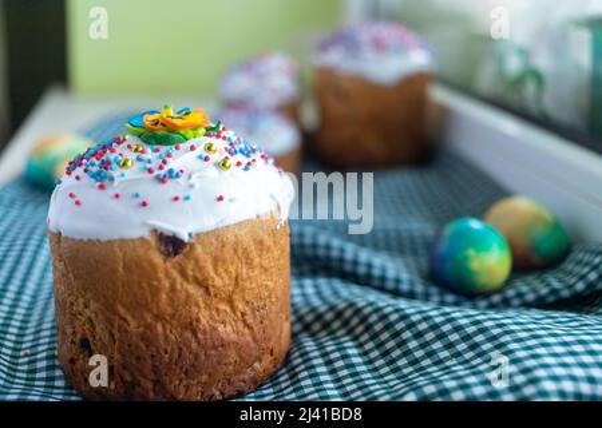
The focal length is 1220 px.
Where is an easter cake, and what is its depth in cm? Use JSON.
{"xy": [171, 261], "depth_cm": 56.0}
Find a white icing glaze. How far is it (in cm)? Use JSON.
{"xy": [161, 206], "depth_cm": 55.4}
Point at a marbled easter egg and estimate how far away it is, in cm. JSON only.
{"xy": [530, 232], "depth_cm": 74.6}
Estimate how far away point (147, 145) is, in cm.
58.3
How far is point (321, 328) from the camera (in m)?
0.670
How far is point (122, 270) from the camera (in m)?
0.557
